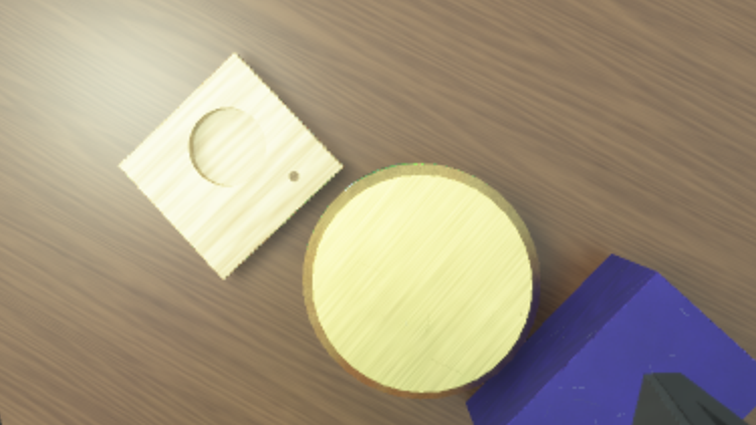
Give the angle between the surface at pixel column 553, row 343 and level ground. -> About 90 deg
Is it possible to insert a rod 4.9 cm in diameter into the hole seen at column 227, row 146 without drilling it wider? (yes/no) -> No
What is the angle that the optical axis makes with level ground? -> About 85 deg
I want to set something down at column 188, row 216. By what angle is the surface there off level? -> About 0 deg
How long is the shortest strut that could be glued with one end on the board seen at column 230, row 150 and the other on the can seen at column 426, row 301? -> About 0.7 cm
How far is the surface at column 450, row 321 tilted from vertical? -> About 90 deg
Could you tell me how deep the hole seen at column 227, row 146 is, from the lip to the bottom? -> About 0.7 cm
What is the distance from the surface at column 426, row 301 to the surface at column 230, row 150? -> About 9.9 cm
